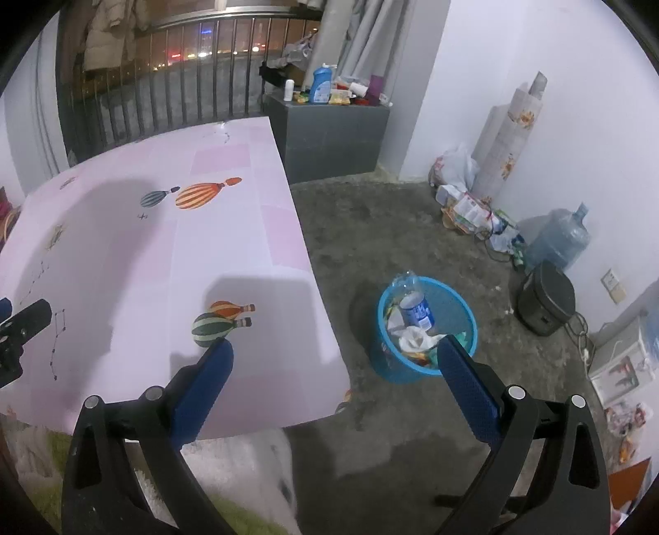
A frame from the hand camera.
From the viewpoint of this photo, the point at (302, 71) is 115 centimetres away.
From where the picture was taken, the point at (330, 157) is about 115 centimetres away.
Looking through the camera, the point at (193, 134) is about 41 centimetres away.
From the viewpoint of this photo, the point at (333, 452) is 51 centimetres away.
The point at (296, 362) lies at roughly 19 centimetres from the camera.
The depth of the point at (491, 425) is 6 centimetres.
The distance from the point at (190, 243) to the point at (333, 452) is 57 centimetres.
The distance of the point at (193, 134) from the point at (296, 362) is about 51 centimetres.
